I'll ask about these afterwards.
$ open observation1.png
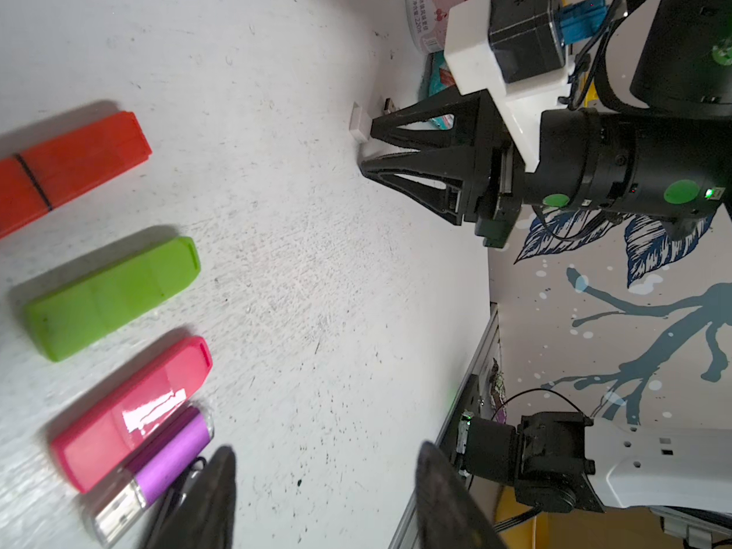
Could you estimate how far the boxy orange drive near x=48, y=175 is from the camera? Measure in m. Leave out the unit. 0.111
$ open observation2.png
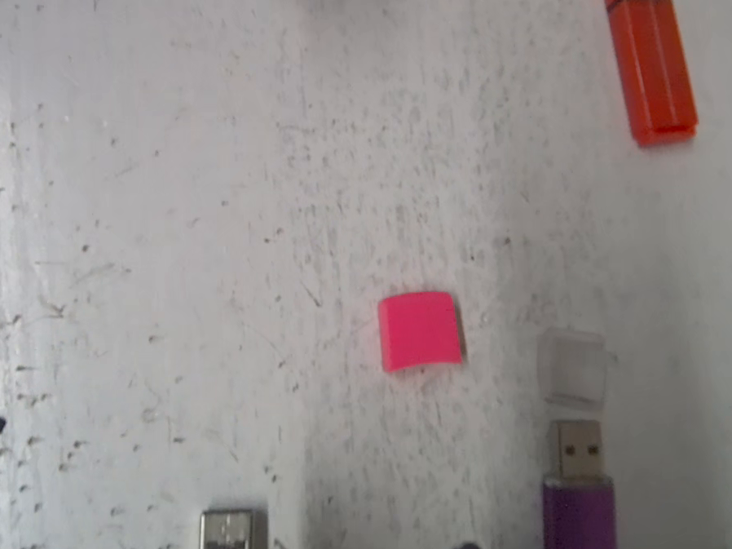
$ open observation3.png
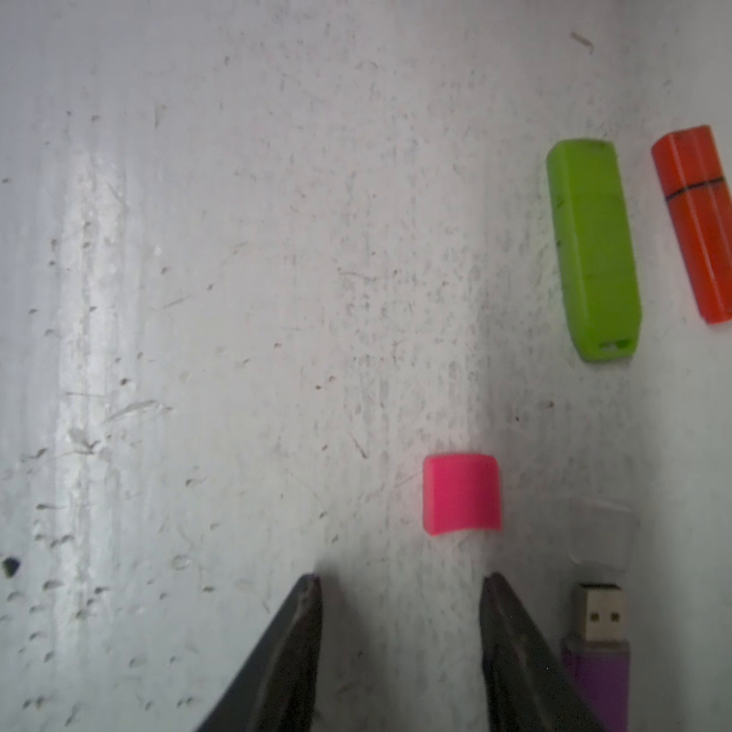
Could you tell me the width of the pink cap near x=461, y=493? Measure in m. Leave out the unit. 0.019
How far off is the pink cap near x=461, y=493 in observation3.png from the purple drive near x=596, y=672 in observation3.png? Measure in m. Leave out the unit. 0.056
